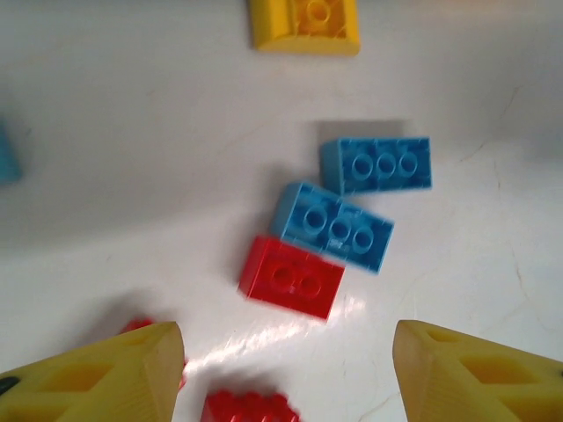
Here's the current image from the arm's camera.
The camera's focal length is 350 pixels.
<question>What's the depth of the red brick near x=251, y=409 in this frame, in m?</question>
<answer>0.174</answer>
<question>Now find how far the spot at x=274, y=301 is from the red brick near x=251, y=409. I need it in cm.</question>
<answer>5.6</answer>
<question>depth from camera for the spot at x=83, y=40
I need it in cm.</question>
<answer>16.0</answer>
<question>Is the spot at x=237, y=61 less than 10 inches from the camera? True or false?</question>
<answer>True</answer>
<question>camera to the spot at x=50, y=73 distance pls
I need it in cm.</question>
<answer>15.5</answer>
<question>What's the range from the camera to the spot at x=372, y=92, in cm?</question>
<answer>21.9</answer>
